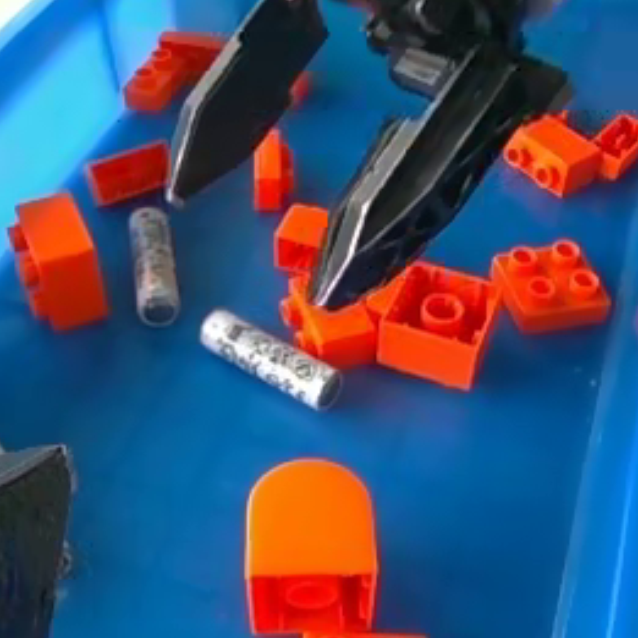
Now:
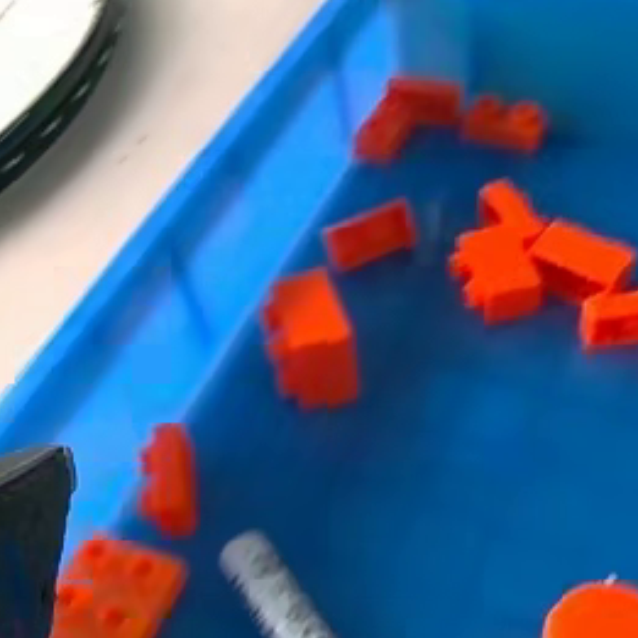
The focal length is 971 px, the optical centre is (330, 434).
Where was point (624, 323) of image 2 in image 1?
hidden
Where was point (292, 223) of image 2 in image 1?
[54, 161]
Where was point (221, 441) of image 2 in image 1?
out of view
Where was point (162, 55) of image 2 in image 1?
out of view
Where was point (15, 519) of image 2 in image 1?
on the gripper
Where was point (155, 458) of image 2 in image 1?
out of view
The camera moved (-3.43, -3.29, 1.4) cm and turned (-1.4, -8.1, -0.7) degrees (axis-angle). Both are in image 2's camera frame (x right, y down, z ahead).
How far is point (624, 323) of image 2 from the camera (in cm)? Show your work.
In image 1: hidden, so can't triangulate
Depth by eye: about 29.0 cm
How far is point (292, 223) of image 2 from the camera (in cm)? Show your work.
In image 1: (54, 161)
Lens distortion: small
Corrected for the turn = (54, 161) rotated by (1.4, 8.1, 0.7) degrees = (200, 141)
Disparity in x = 200 - 292 = -92 px
Pixels from centre = 200 - 330 = -130 px
Depth = (focal length * move right - pixels from centre * move ahead) / disparity = (971 * (-3.43) - (-130) * 1.4) / (-92) = (-3330.53 - (-182)) / (-92) = -3148.53 / (-92) = 34.2 cm
